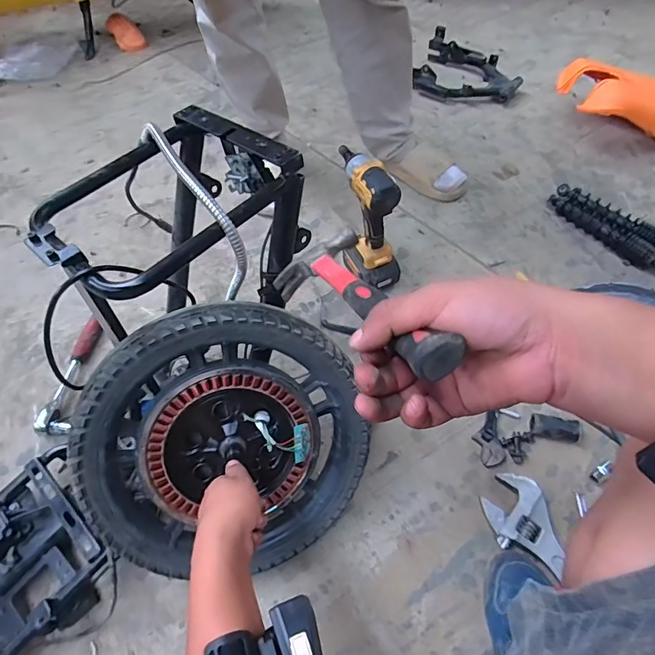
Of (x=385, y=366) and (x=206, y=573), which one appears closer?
(x=385, y=366)

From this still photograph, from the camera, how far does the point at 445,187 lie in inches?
41.24

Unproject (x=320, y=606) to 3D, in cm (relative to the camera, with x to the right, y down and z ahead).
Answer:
(-0.9, 38.8, 61.5)

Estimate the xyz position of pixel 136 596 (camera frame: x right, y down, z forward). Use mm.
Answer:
(-271, 383, 628)

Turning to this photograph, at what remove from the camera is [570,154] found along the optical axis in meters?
1.116

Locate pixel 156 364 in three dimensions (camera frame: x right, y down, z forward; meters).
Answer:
(-0.200, 0.043, 0.519)

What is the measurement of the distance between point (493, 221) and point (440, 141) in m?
0.295

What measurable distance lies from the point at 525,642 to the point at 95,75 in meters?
1.854

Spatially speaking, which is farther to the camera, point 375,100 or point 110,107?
point 110,107

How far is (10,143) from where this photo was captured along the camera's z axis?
1287mm

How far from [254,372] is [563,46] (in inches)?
57.33

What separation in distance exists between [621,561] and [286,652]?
0.800 feet

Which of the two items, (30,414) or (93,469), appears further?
(30,414)

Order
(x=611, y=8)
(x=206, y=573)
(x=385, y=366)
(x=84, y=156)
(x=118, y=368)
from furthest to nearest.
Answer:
(x=611, y=8) → (x=84, y=156) → (x=118, y=368) → (x=206, y=573) → (x=385, y=366)

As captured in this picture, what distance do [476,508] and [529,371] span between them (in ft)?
1.715

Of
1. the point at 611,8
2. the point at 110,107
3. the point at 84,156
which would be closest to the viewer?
the point at 84,156

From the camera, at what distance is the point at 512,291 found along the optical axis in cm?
23.4

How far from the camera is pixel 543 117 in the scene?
1196mm

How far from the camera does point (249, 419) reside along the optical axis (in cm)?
59.0

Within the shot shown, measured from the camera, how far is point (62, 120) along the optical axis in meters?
1.351

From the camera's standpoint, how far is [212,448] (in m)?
0.581

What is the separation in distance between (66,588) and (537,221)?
1.101 meters

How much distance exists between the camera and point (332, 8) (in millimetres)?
798
